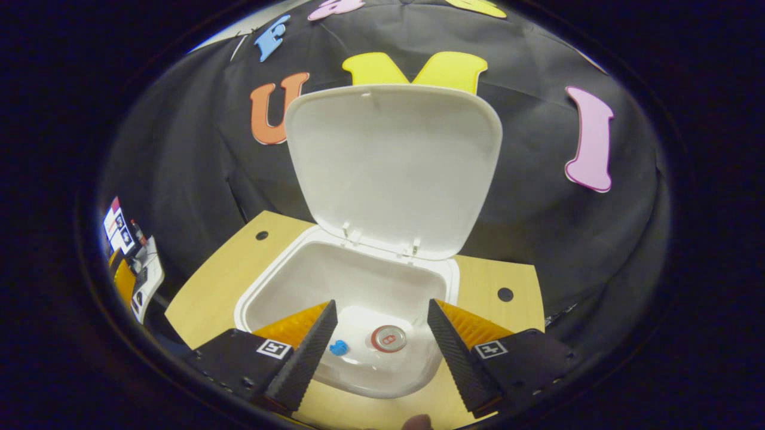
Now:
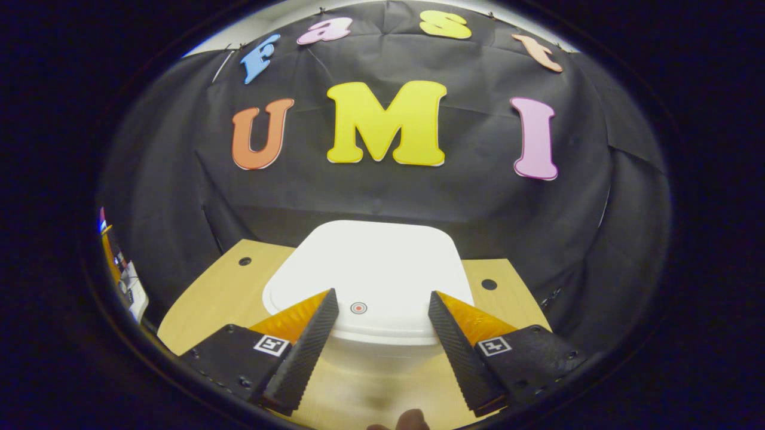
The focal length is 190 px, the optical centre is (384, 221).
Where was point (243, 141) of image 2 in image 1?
[261, 116]
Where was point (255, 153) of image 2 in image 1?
[273, 128]
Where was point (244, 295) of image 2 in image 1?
[258, 270]
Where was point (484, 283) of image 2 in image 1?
[500, 292]
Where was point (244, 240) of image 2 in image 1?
[265, 212]
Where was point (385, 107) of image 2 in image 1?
[410, 79]
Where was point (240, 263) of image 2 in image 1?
[257, 237]
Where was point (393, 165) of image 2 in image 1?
hidden
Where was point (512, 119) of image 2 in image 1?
[568, 111]
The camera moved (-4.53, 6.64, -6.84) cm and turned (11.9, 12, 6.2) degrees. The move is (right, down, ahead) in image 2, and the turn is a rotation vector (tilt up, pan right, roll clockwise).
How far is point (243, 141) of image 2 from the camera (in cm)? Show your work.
Match in image 1: (261, 116)
Lens distortion: too large to triangulate
Depth ≈ 51.1 cm
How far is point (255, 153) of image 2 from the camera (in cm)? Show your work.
Match in image 1: (273, 128)
Lens distortion: too large to triangulate
Depth ≈ 52.8 cm
